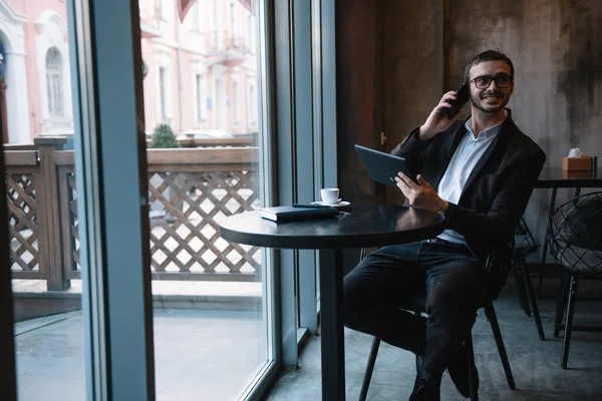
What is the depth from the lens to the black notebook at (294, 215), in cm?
171.5
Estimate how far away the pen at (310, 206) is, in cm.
181.9
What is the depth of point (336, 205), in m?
1.960
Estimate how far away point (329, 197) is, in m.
1.948
